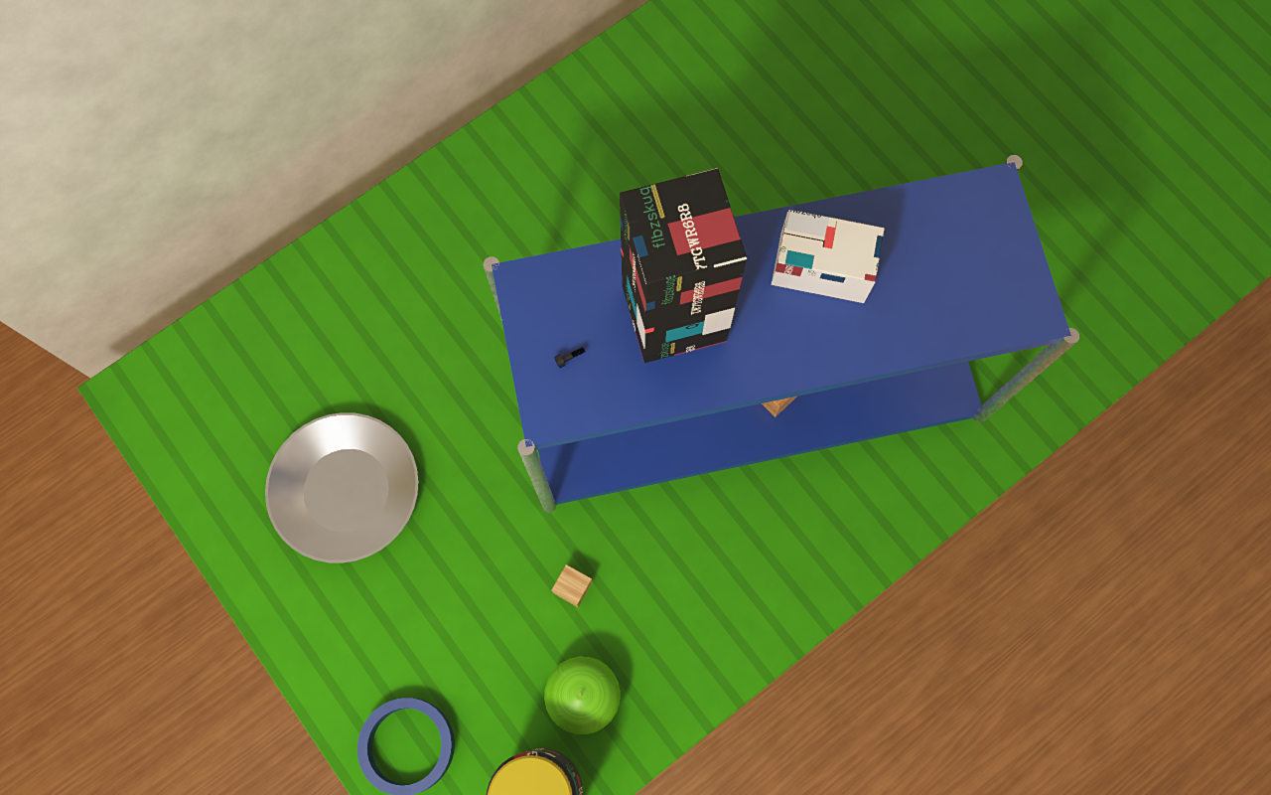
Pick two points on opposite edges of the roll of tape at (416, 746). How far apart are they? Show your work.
Physical size ≈ 9.9 cm
Edges: (357, 746), (454, 746)
Size in pixels = 454 − 357 = 97 px
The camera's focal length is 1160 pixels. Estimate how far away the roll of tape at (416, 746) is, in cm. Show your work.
Depth = focal length × physical size / size in pixels = 1160 × 9.9 / 97 = 118.4 cm
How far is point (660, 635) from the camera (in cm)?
124.5
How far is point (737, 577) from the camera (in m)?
1.262
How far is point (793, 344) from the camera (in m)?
1.032
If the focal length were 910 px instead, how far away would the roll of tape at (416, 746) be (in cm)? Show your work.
Depth = focal length × physical size / size in pixels = 910 × 9.9 / 97 = 92.9 cm
